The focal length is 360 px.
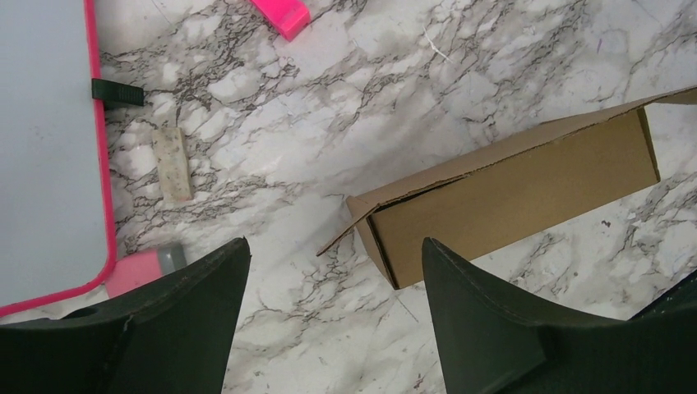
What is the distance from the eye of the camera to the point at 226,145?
0.273 meters

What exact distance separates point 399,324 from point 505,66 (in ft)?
0.768

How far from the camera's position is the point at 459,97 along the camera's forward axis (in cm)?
29.2

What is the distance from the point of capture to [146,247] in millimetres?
272

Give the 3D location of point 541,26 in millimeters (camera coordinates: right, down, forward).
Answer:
(158, -146, 295)

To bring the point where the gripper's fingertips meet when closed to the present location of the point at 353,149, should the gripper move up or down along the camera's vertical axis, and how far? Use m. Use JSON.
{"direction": "up", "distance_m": 0.060}

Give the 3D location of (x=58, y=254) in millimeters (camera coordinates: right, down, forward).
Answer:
(-185, 33, 222)

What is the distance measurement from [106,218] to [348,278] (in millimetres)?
182

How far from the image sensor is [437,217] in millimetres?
200

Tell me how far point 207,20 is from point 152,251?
17.4 cm

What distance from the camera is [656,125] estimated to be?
12.43 inches

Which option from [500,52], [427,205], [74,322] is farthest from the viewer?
[500,52]

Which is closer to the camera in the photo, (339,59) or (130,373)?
(130,373)

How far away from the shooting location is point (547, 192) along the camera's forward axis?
0.207 m

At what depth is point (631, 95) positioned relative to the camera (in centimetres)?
31.0

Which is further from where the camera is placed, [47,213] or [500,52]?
[500,52]

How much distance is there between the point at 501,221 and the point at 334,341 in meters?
0.172

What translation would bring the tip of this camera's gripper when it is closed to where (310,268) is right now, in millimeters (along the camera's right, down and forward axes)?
(-26, 35, 140)

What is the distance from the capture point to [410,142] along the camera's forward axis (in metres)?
0.290

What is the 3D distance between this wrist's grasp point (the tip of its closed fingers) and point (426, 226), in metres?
0.071

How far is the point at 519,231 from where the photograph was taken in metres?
0.207

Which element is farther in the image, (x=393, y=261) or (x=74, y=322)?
(x=393, y=261)

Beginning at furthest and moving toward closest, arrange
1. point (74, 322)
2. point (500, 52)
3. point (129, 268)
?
point (500, 52) → point (129, 268) → point (74, 322)

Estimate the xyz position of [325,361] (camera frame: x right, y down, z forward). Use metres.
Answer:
(-0.022, 0.135, 0.298)

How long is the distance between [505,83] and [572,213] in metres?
0.136

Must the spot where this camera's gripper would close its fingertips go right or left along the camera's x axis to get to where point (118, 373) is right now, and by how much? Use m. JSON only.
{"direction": "left", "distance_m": 0.035}

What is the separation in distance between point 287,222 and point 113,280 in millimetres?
130
